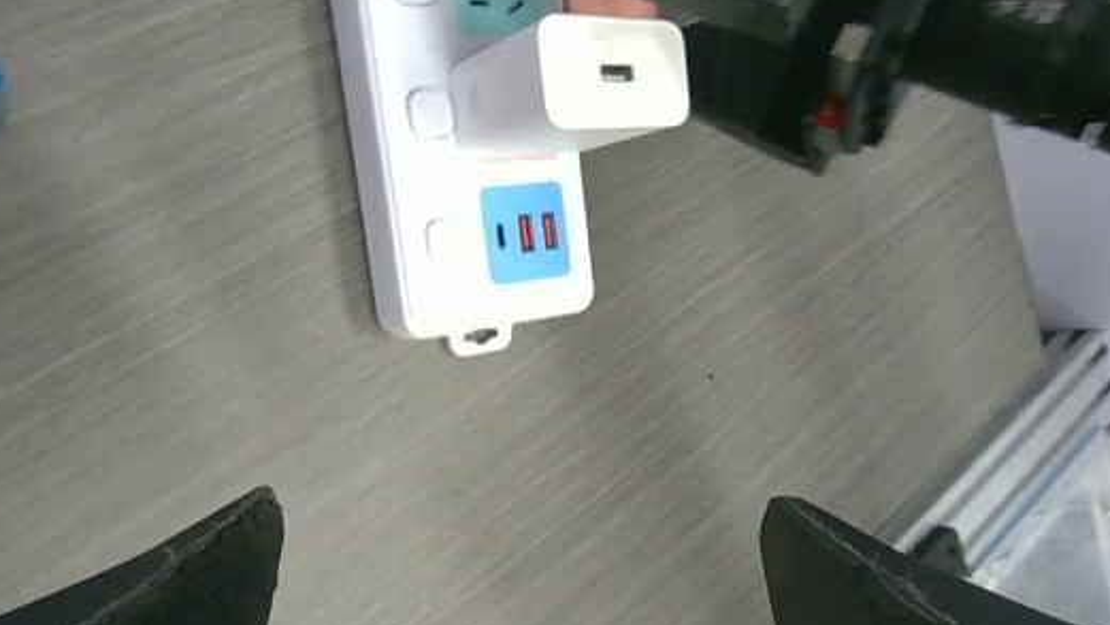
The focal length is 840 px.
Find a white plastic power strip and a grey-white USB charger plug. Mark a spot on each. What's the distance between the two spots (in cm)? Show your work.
White plastic power strip: pixel (476, 244), depth ≈ 28.6 cm
Grey-white USB charger plug: pixel (572, 84), depth ≈ 23.7 cm
Gap across the image ≈ 4.8 cm
Depth gap = 28.6 - 23.7 = 4.9 cm
Straight-line distance = √(gap across the image² + depth gap²) = √(4.8² + 4.9²) = 6.9 cm
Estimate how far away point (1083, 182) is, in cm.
54.4
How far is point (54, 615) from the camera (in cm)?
8.9
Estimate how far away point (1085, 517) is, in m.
0.589
